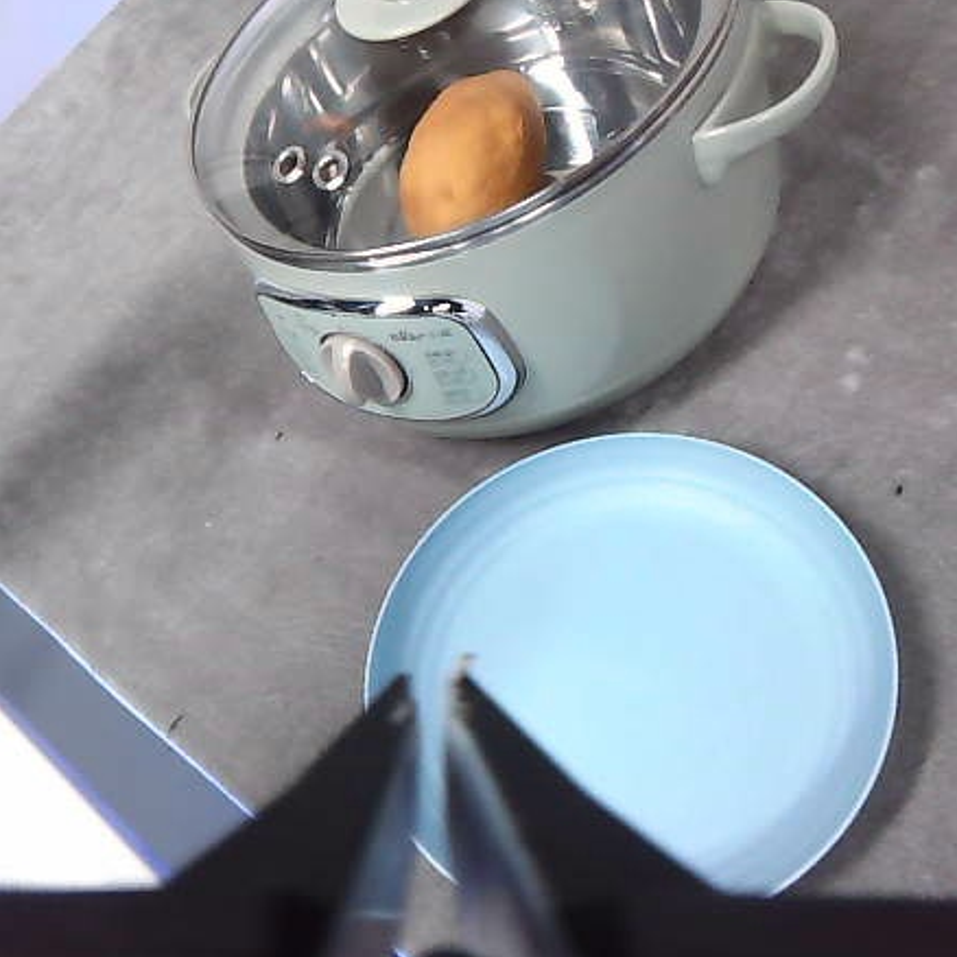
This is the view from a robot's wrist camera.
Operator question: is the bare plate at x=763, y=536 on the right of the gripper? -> Yes
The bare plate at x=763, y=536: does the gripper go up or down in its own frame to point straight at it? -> Down
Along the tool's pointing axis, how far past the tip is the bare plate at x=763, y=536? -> 24.5 centimeters
